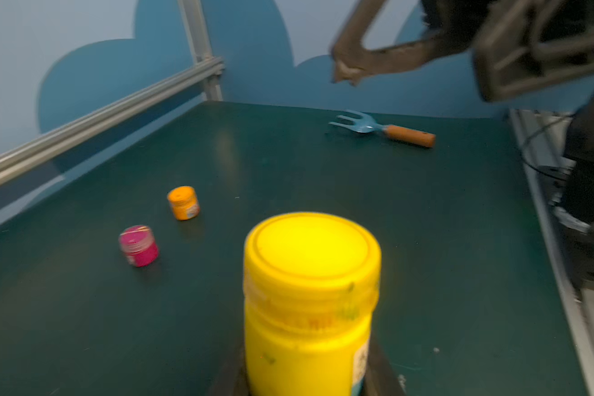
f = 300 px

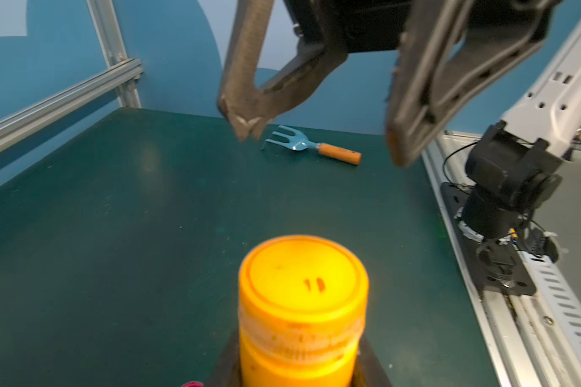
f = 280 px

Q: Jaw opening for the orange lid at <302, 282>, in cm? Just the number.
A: 2.9
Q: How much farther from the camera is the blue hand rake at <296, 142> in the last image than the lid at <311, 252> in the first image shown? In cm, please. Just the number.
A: 48.7
